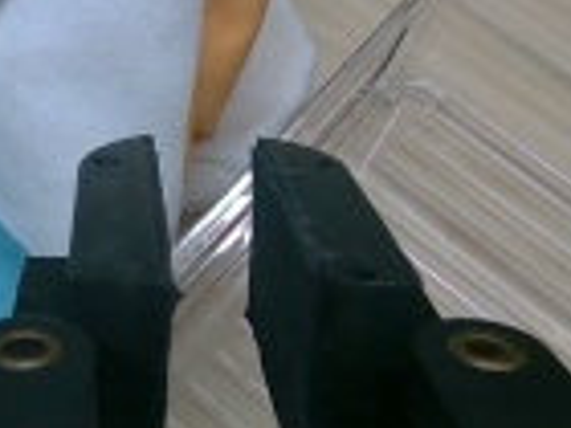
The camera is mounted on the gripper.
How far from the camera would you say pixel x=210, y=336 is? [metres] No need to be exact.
Approx. 0.23 metres.
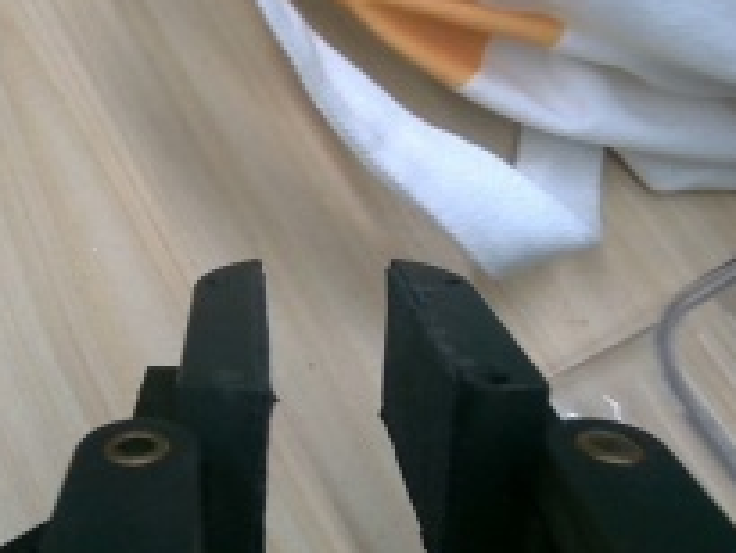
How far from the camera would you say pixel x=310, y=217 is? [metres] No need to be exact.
Approx. 0.20 metres.
